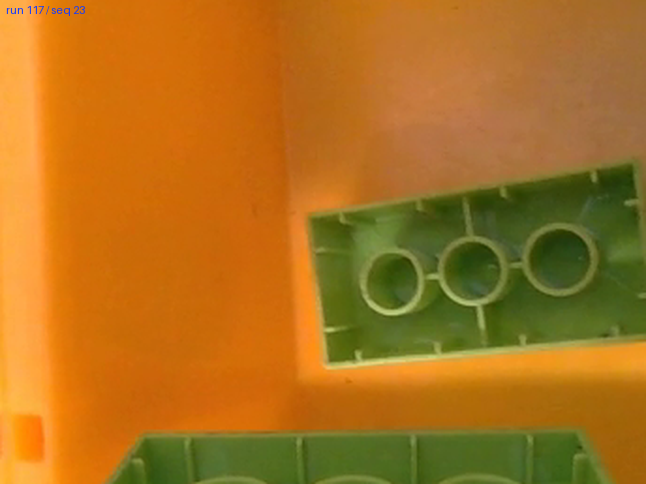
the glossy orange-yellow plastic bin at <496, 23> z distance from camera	16.0 cm.
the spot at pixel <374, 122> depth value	17.1 cm.
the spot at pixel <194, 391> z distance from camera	13.8 cm.
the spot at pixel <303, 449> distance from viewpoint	9.3 cm.
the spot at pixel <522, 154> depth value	15.7 cm.
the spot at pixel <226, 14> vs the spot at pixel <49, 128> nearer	The spot at pixel <49, 128>.
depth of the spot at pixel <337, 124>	17.5 cm.
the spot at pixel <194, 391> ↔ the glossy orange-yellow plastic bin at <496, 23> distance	10.0 cm.
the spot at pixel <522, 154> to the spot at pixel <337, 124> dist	4.4 cm.
